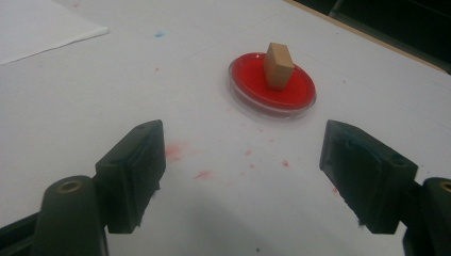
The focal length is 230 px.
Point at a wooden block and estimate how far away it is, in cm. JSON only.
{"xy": [279, 64], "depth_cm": 17.3}
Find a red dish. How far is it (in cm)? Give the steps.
Location: (253, 79)
Edge pixels: (230, 71), (313, 102)
Size in the image = √((313 - 230)² + (102 - 71)²) = 89 px
Actual size ≈ 7.5 cm
Depth = focal length · actual size / size in the image = 230 · 7.5 / 89 = 19.4 cm
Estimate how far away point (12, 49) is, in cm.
17.7
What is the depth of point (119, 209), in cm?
6.6
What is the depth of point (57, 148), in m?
0.132
